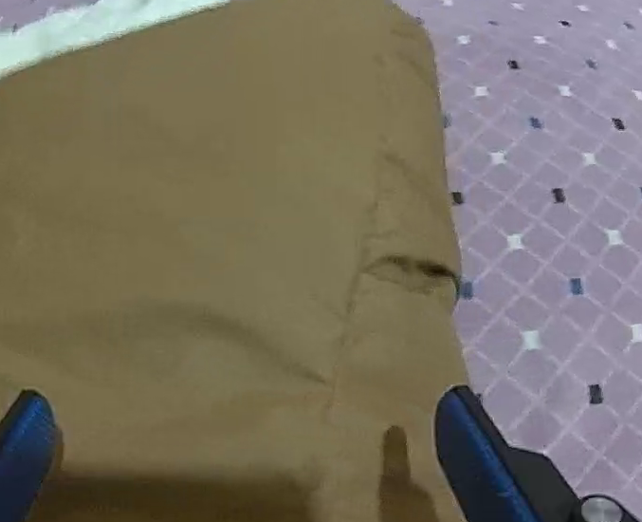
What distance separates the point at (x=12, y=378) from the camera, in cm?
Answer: 15.6 cm
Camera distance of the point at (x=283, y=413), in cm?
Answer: 15.0 cm
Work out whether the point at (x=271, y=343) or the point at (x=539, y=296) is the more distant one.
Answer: the point at (x=539, y=296)
